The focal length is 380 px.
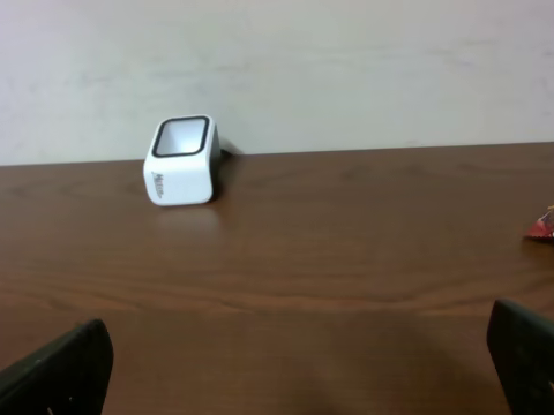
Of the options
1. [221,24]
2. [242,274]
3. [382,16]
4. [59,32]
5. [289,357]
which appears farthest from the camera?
[59,32]

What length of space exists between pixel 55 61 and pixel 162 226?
344 mm

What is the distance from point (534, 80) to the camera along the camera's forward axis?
0.488 m

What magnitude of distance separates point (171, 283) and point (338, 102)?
346 millimetres

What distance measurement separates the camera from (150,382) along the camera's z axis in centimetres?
27.8

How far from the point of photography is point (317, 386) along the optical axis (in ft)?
0.852

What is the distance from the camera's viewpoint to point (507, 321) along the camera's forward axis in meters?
0.085

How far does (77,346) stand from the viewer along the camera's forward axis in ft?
0.276

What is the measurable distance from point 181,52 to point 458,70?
0.390 metres

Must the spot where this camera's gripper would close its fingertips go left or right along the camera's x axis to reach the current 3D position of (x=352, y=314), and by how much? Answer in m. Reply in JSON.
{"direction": "right", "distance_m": 0.061}

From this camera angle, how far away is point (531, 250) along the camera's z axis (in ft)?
1.154

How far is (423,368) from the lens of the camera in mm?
261

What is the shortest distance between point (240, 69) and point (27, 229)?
35.8cm

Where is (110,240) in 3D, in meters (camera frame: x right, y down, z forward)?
(-0.197, 0.039, 0.449)

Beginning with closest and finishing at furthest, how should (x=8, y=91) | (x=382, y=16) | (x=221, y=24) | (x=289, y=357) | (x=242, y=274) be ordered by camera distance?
1. (x=289, y=357)
2. (x=242, y=274)
3. (x=382, y=16)
4. (x=221, y=24)
5. (x=8, y=91)

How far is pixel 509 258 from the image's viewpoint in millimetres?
346

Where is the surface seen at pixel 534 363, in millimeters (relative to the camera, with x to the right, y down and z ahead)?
(54, 33, 76)

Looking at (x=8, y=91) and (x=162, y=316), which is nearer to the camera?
(x=162, y=316)

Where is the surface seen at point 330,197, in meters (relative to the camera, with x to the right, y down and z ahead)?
(0.069, -0.012, 0.478)

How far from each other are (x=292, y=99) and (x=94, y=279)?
355mm

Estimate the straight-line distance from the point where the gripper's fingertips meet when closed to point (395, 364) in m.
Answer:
0.206

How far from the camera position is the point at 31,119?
643mm

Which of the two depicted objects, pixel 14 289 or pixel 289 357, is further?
pixel 14 289

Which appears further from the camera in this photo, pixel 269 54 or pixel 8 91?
pixel 8 91

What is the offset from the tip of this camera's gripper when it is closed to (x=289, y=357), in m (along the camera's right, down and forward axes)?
(0.007, 0.079, 0.188)

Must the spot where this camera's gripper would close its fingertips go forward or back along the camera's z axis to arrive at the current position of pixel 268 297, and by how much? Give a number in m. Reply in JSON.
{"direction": "forward", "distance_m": 0.244}

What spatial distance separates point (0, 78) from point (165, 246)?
0.452 meters
